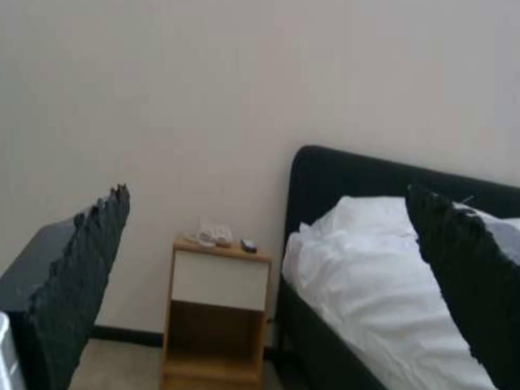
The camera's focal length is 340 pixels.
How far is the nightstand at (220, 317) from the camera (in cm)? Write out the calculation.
True span ≈ 40.5 cm
Edges: (166, 313), (265, 322)
Apparent span = sqrt((265 - 166)^2 + (322 - 313)^2) = 99 px
Distance = focal length * true span / apparent span = 340 * 40.5 / 99 = 139.1 cm
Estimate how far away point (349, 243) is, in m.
1.090
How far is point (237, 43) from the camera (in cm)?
167.0
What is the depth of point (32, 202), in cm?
160.5
